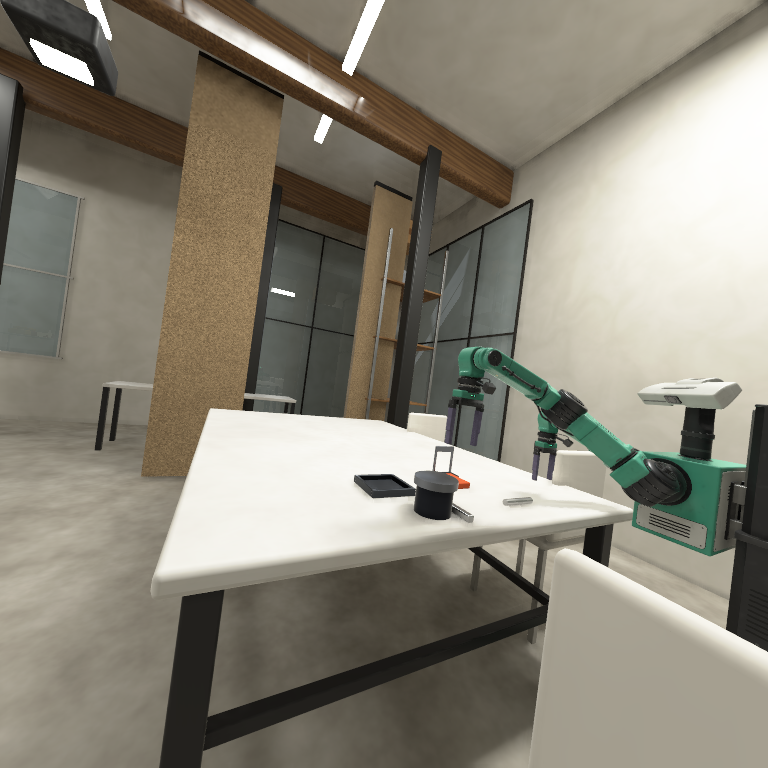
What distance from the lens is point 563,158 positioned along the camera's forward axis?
137.36 inches

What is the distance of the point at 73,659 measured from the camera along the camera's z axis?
109.2cm

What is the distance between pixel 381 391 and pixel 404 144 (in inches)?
110.52

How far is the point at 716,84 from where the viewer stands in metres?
2.39

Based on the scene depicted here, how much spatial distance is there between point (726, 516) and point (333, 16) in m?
4.14

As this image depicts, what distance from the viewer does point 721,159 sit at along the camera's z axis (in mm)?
2314

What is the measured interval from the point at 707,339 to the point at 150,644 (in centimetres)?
368.9

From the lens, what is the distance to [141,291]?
15.653 ft

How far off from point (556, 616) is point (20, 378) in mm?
6455

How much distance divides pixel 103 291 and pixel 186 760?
19.272 feet

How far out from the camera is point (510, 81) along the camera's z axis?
298.6cm

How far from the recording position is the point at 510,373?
0.79 meters

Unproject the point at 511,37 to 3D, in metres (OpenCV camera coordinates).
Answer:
(1.084, -2.945, 2.625)

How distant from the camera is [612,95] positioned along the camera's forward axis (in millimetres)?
2992

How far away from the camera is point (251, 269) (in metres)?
3.08

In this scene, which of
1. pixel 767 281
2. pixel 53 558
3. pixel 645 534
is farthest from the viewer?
pixel 645 534

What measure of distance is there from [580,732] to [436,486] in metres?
0.51

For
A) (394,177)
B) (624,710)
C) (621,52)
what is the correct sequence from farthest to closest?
(394,177), (621,52), (624,710)

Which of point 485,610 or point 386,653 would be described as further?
point 485,610

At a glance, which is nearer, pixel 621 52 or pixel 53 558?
pixel 53 558

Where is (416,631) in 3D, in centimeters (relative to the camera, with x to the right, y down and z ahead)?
(15.0, 114.0, 142.2)

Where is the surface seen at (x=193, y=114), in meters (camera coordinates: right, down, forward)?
(-1.722, -2.436, 2.792)

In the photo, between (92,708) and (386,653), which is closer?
(92,708)
